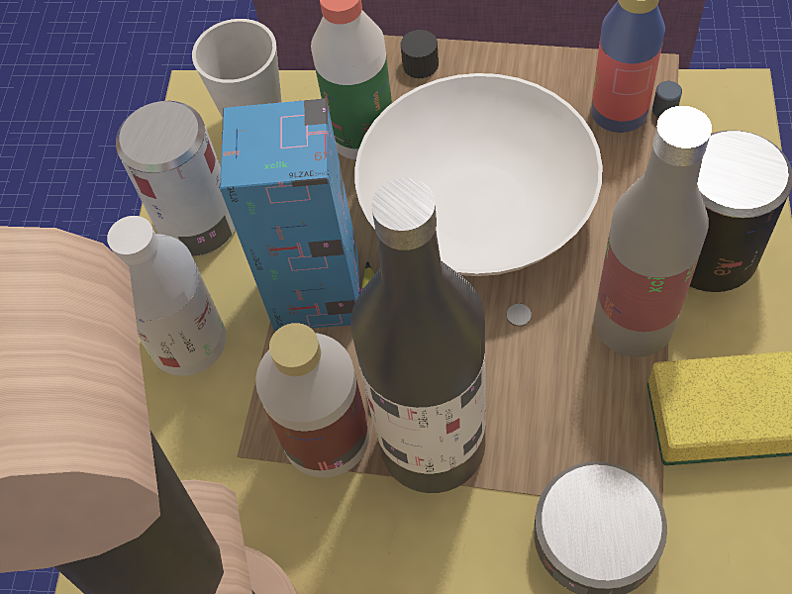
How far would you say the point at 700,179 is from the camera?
28.01 inches

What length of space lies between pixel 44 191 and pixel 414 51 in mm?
1137

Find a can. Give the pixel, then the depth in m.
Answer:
(599, 529), 0.674 m

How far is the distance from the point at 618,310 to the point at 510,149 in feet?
0.65

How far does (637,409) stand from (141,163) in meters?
0.40

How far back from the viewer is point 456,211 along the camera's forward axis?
2.761 ft

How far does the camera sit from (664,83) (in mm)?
862

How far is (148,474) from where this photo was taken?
34.2cm

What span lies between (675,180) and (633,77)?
0.771 ft

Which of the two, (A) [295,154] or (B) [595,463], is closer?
(A) [295,154]

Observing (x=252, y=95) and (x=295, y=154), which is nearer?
(x=295, y=154)

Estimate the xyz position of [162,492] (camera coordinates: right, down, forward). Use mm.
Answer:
(-97, 81, 431)

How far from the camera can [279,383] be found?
646 mm

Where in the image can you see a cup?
[238, 59]

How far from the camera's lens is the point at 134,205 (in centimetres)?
181.0

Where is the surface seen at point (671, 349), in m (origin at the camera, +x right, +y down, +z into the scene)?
(0.205, 0.039, 0.772)

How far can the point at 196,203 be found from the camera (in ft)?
2.58

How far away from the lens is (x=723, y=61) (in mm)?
1867

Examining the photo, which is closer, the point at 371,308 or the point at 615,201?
the point at 371,308
